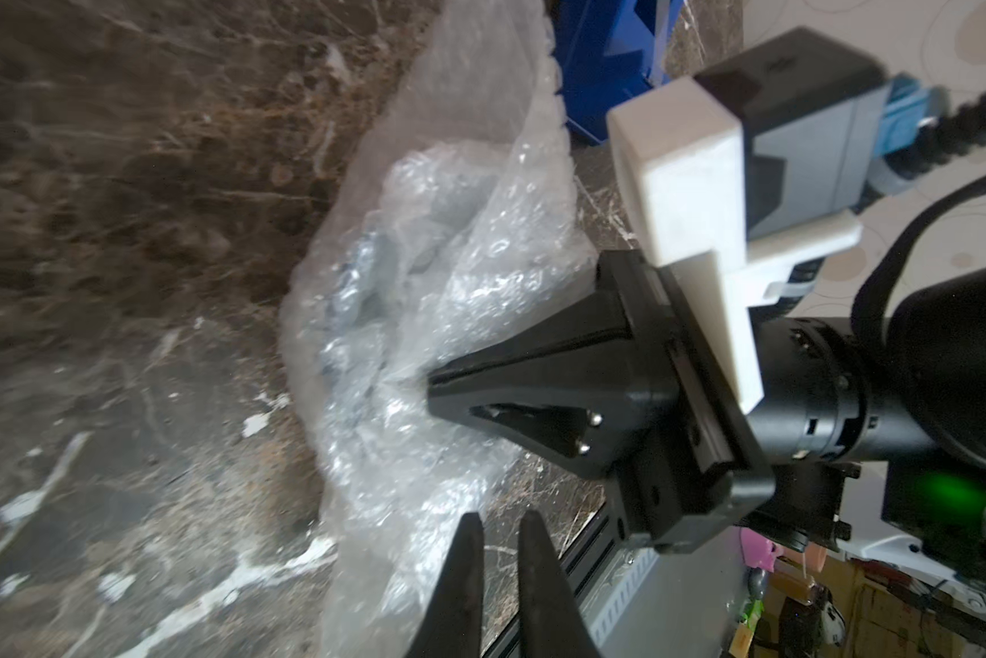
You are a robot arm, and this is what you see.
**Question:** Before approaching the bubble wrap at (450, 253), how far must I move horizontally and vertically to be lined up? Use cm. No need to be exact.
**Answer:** 2 cm to the left and 5 cm up should do it.

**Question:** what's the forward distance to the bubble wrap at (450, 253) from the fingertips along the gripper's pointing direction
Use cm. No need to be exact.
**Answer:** 5 cm forward.

